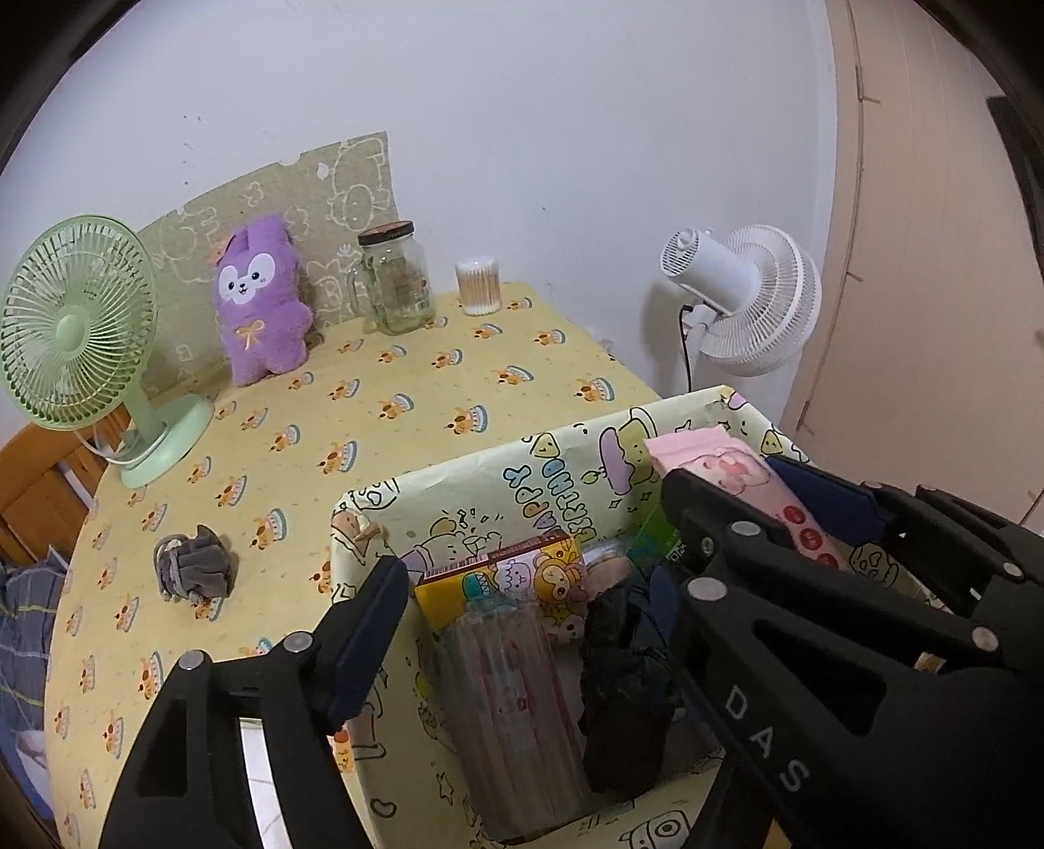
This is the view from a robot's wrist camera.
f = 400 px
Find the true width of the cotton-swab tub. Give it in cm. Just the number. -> 5
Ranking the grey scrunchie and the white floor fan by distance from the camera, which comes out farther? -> white floor fan
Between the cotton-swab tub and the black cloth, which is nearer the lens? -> black cloth
